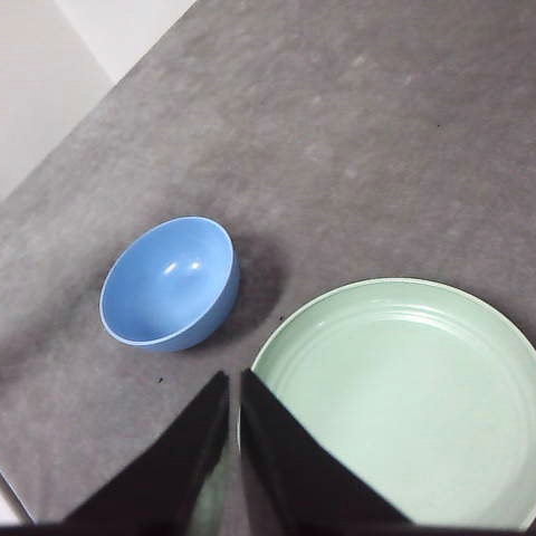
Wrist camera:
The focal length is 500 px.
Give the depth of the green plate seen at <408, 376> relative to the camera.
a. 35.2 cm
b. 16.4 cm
a
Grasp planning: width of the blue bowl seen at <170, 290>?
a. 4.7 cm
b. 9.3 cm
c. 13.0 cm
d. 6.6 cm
c
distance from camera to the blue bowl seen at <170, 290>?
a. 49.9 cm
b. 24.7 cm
a
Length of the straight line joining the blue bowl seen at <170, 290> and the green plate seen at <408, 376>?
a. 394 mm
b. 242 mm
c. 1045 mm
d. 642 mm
b
